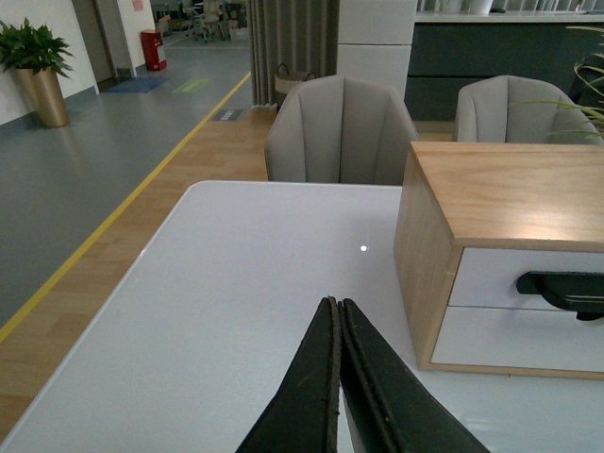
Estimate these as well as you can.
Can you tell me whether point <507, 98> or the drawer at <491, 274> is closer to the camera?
drawer at <491, 274>

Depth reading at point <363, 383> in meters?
0.072

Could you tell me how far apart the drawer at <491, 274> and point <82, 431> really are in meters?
0.480

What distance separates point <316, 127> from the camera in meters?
1.018

